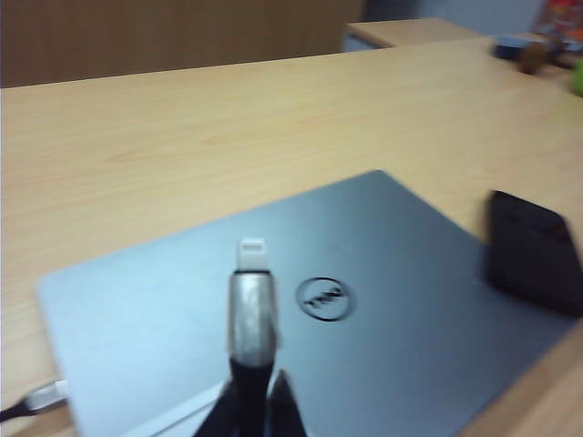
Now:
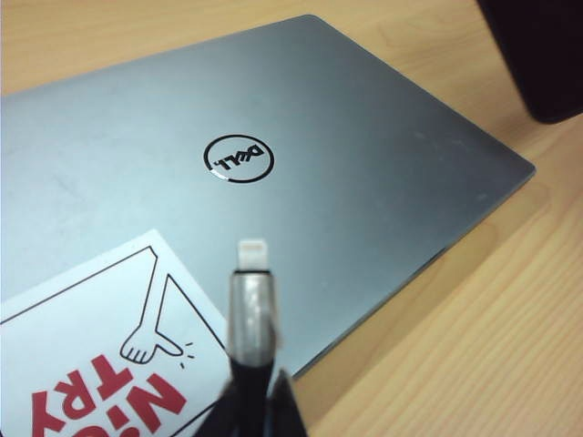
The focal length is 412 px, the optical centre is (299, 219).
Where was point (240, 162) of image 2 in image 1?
[325, 302]
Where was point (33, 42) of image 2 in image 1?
[164, 189]
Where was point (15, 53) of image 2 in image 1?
[151, 198]
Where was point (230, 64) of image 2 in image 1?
[315, 214]
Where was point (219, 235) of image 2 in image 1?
[312, 367]
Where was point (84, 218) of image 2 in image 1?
[211, 346]
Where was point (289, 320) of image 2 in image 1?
out of view
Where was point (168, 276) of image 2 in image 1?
hidden
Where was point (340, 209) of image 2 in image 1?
[409, 349]
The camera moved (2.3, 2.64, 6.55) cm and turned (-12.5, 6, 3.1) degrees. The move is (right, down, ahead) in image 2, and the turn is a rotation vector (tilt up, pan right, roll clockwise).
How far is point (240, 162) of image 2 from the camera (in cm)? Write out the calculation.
Match in image 1: (325, 302)
Lens distortion: small
Without the rotation = (325, 302) rotated by (12.5, -6, -3.1) degrees = (284, 211)
Parallax in y = 211 − 162 = 49 px
Pixels from centre = 211 − 219 = -8 px
Depth = (focal length × move down − pixels from centre × move ahead) / parallax = (412 × 2.64 − (-8) × 6.55) / 49 = (1087.68 − (-52.4)) / 49 = 1140.08 / 49 = 23.3 cm
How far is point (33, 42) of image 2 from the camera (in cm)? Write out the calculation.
Match in image 1: (164, 189)
Lens distortion: small
Without the rotation = (164, 189) rotated by (12.5, -6, -3.1) degrees = (103, 102)
Parallax in x = 103 − 33 = 70 px
Pixels from centre = 103 − 299 = -196 px
Depth = (focal length × move right − pixels from centre × move ahead) / parallax = (412 × 2.3 − (-196) × 6.55) / 70 = (947.6 − (-1283.8)) / 70 = 2231.4 / 70 = 31.9 cm
